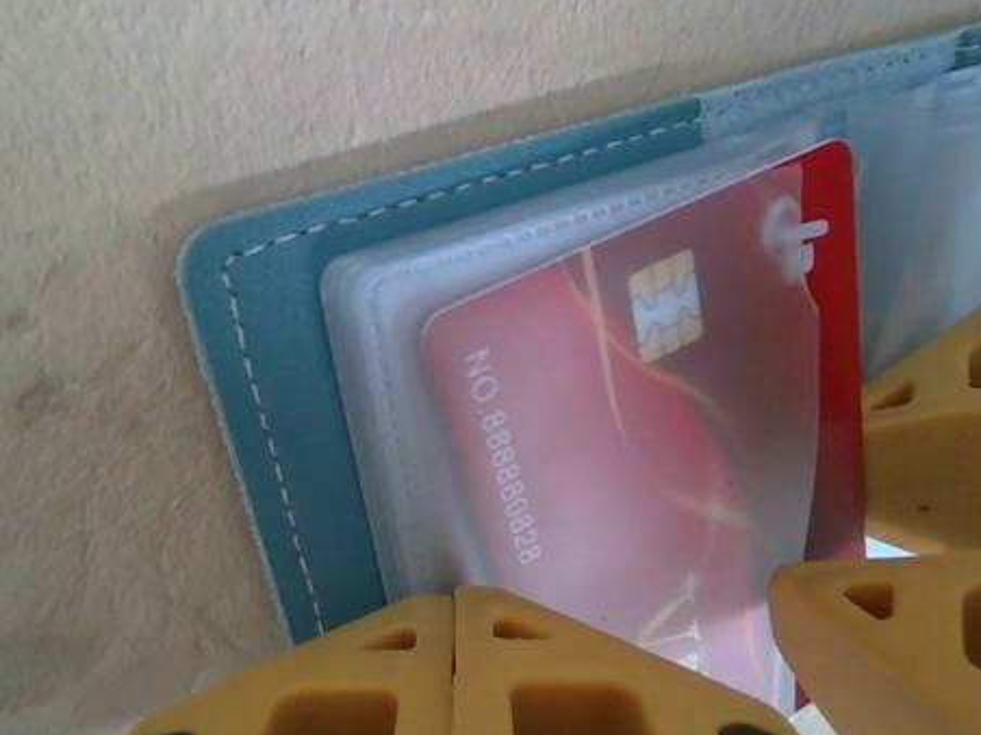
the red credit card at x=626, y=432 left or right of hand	right
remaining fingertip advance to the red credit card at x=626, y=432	1 centimeter
